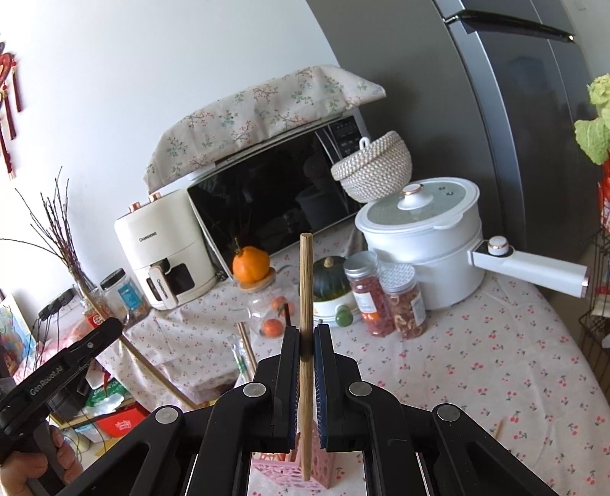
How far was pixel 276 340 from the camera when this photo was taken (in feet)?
1.938

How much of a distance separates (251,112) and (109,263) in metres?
0.768

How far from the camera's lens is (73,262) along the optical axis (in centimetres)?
75.1

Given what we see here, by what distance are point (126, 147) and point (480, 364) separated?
44.55 inches

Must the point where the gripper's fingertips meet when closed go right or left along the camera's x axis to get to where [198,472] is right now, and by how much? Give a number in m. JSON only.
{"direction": "left", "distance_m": 0.023}

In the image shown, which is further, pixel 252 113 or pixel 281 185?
pixel 281 185

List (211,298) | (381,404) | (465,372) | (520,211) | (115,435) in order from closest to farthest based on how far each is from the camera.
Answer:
(381,404), (465,372), (520,211), (211,298), (115,435)

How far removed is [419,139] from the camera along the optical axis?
73.0cm

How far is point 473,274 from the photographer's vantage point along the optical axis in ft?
1.423

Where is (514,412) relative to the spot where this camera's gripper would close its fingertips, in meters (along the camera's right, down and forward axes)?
(0.262, 0.161, 0.113)

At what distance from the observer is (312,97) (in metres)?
0.591

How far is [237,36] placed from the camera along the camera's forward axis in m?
0.769

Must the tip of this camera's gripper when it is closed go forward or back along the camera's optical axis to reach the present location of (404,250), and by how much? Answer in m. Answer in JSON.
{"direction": "forward", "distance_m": 0.297}

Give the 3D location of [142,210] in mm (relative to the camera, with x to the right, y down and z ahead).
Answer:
(-427, -121, 638)

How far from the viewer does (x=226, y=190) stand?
2.065 ft

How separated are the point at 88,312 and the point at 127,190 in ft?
1.453

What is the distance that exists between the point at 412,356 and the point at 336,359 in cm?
38.3

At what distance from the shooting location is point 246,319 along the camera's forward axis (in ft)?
2.543

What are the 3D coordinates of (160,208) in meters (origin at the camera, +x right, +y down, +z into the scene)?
(-0.380, -0.124, 0.660)

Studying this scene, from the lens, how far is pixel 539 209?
1.672ft

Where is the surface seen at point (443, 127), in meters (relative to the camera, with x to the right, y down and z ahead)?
(0.354, -0.333, 0.609)

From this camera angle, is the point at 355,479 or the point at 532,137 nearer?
the point at 355,479

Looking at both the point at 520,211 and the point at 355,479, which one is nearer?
the point at 355,479

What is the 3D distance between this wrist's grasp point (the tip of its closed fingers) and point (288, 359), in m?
0.040

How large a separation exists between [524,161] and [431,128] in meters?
0.282

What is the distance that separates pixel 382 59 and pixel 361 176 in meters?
0.457

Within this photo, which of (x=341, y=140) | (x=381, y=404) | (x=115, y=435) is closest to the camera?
(x=381, y=404)
